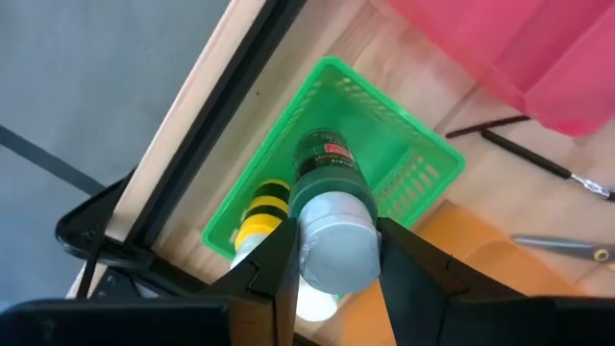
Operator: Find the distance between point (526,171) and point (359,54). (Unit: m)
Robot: 0.169 m
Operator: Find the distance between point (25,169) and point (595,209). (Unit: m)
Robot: 1.610 m
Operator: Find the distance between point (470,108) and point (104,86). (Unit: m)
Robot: 1.187 m
